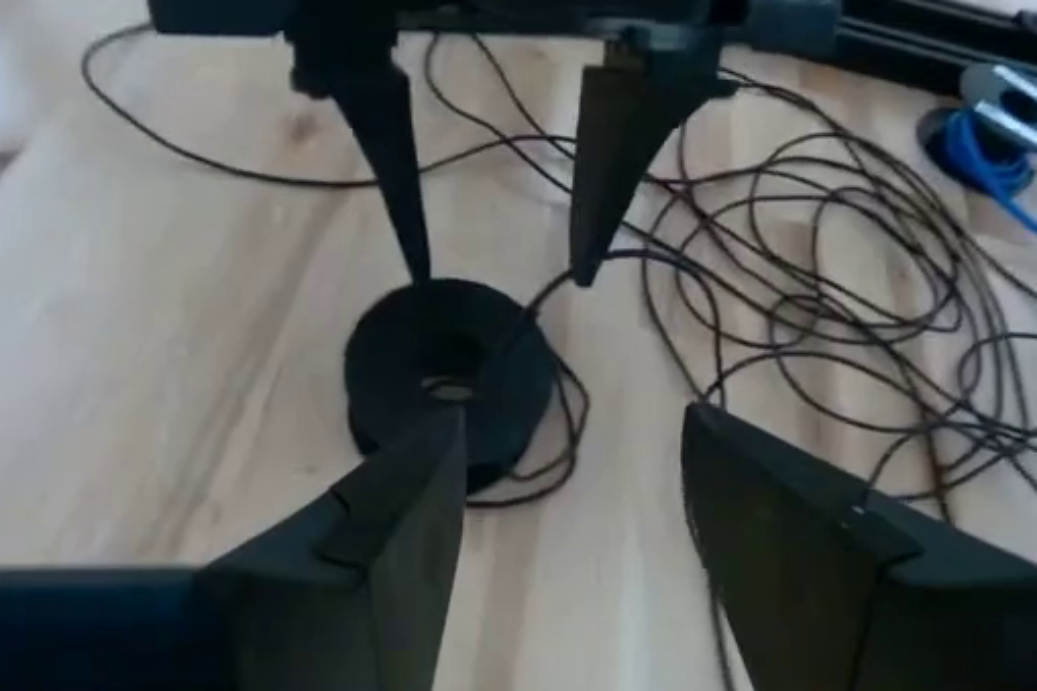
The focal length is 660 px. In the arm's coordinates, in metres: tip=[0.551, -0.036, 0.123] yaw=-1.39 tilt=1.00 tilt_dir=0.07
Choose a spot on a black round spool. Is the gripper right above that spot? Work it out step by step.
Black round spool: at (449, 349)
Where the gripper would land: (484, 608)
Error right in the picture: about -0.018 m
Error up in the picture: about 0.075 m
Picture right, in the arm's axes = (cos(yaw), sin(yaw)) = (cos(-1.39), sin(-1.39)) = (0.180, -0.984)
Picture up, in the arm's axes = (-sin(yaw), cos(yaw)) = (0.984, 0.180)
Move = error right * picture right + error up * picture up = -0.018 * (0.180, -0.984) + 0.075 * (0.984, 0.180) = (0.071, 0.031) m
Target = tip + move = (0.551, -0.036) + (0.071, 0.031) = (0.622, -0.005) m
Length of the move = sqrt(0.071^2 + 0.031^2) = 0.077 m
Lined up (within 0.02 m)? 0.077 >= 0.02, so no
